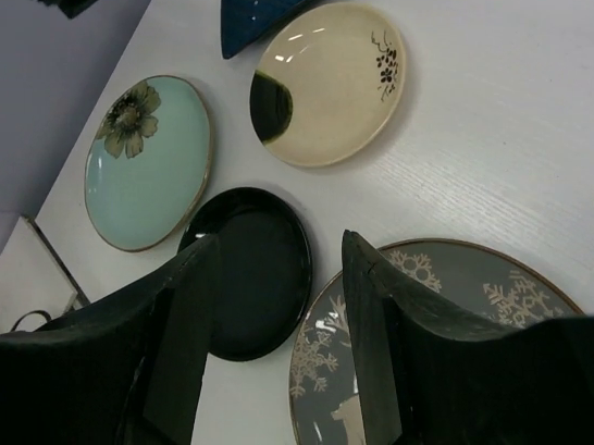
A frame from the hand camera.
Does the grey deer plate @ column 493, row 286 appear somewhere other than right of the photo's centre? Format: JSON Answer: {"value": "no"}
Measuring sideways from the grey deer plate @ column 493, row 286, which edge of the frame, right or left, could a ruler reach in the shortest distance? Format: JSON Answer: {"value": "right"}
